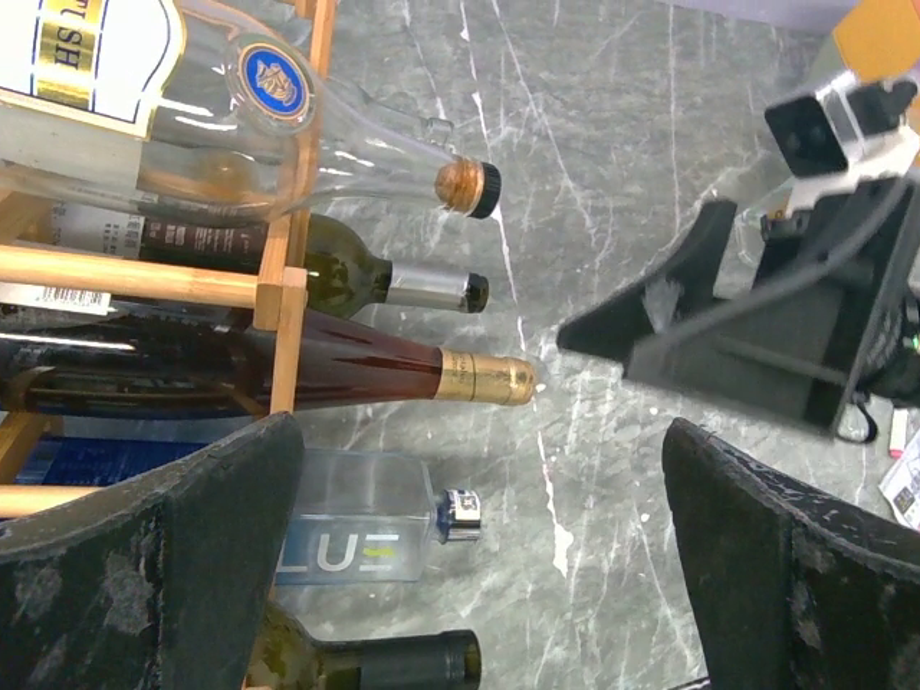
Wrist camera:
### Does dragging the wine bottle seen at [158, 130] rightward take it away from the middle of the image?
A: yes
B: no
B

### After a top-bottom mirror of this image, would the wine bottle seen at [158, 130] sit in the left or right half?
A: left
B: right
A

